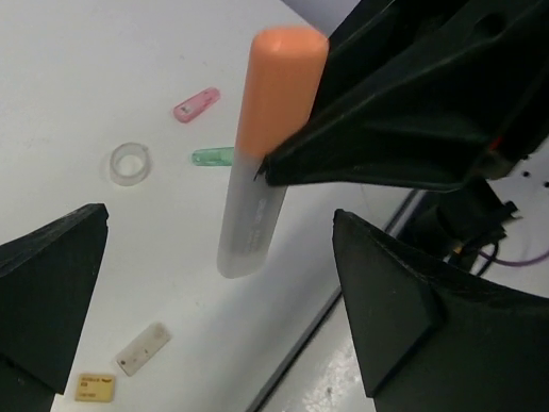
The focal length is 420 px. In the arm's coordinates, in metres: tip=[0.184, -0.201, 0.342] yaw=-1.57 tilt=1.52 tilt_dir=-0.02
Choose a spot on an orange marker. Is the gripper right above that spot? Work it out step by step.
Orange marker: pixel (287, 59)
Going straight down, the gripper lands at: (129, 376)
Gap right in the picture ≈ 0.004 m
Gap up in the picture ≈ 0.019 m
Picture right, in the arm's axes = (cos(yaw), sin(yaw)) = (cos(-1.57), sin(-1.57)) = (0.001, -1.000)
Picture up, in the arm's axes = (-sin(yaw), cos(yaw)) = (1.000, 0.001)
Move = gap right · picture right + gap up · picture up = 0.004 · (0.001, -1.000) + 0.019 · (1.000, 0.001) = (0.019, -0.004) m
Goal = tip + move = (0.184, -0.201) + (0.019, -0.004) = (0.203, -0.205) m
Distance to move = √(0.019² + (-0.004)²) = 0.019 m
Lined up (within 0.02 m)? 0.019 < 0.02, so yes
